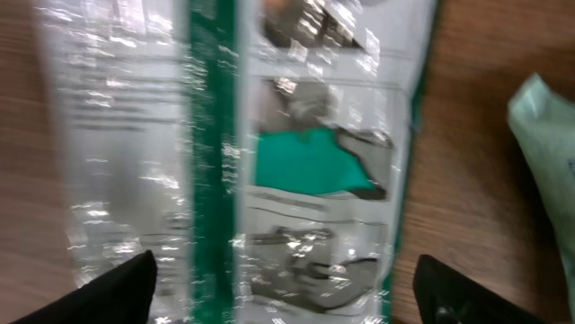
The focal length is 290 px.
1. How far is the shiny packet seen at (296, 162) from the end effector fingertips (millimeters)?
40 mm.
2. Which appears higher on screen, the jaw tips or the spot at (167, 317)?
The jaw tips.
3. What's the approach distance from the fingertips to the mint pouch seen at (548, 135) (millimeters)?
5 mm.
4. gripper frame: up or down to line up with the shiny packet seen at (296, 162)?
Up.
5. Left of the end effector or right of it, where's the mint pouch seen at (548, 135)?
Right.
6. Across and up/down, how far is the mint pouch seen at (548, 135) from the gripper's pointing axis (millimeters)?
Right by 74 mm, up by 44 mm.
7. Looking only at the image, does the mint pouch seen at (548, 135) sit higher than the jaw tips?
Yes.
